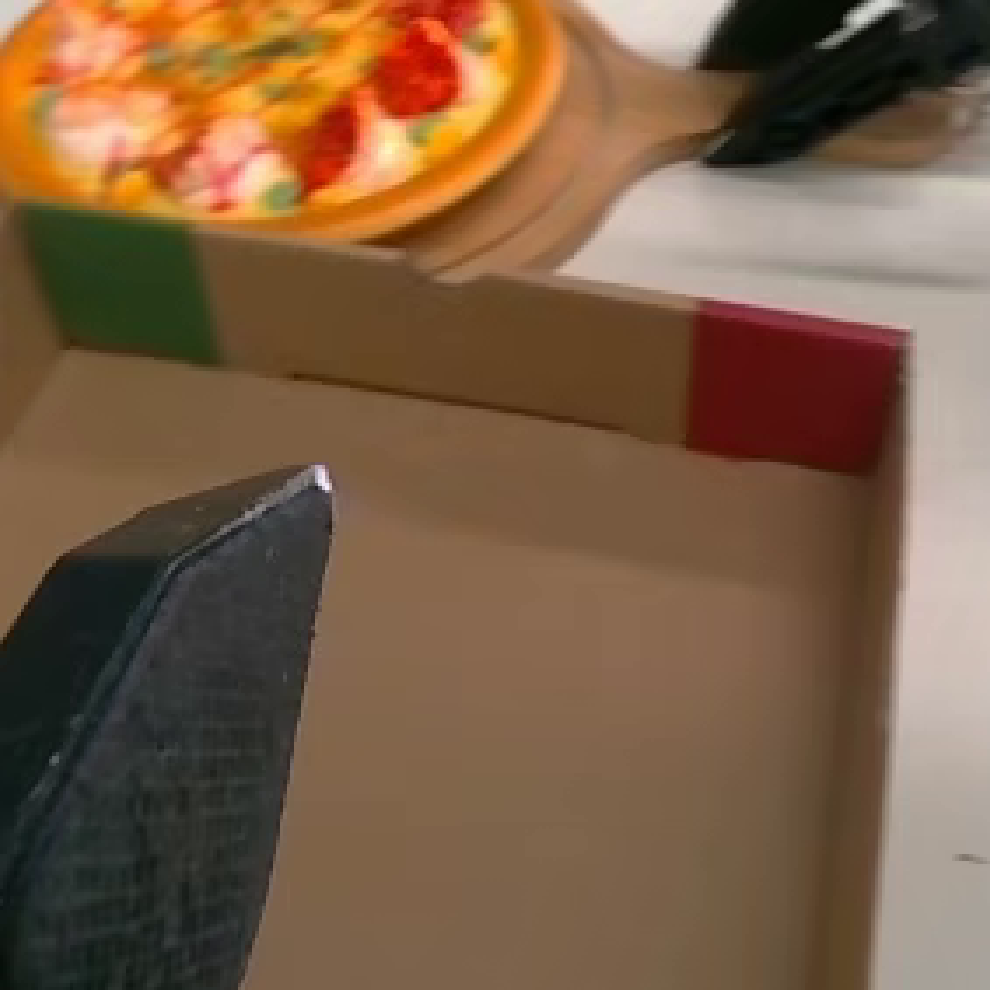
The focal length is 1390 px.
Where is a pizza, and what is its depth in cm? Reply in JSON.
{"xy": [309, 71], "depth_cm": 39.3}
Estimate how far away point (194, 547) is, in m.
0.077
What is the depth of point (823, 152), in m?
0.416
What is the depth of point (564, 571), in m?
0.305
